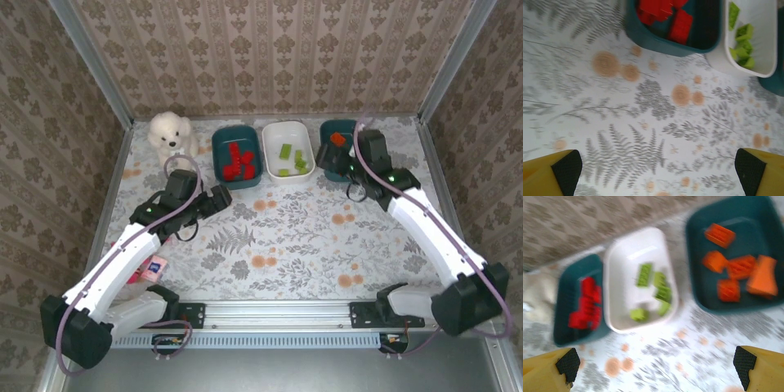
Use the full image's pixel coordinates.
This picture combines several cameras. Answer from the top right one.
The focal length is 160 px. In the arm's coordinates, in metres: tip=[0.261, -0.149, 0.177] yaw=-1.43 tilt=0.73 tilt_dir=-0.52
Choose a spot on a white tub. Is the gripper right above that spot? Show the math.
White tub: pixel (763, 24)
Going straight down, the gripper lands at: (605, 131)
Error right in the picture ≈ 0.359 m
Error up in the picture ≈ 0.237 m
Picture right, in the arm's axes = (cos(yaw), sin(yaw)) = (cos(-1.43), sin(-1.43)) = (0.140, -0.990)
Picture up, in the arm's axes = (-sin(yaw), cos(yaw)) = (0.990, 0.140)
Move = error right * picture right + error up * picture up = 0.359 * (0.140, -0.990) + 0.237 * (0.990, 0.140) = (0.285, -0.322) m
Goal = tip + move = (0.261, -0.149) + (0.285, -0.322) = (0.546, -0.471) m
Length of the move = sqrt(0.285^2 + (-0.322)^2) = 0.430 m
Lined up (within 0.02 m)? 0.430 >= 0.02, so no
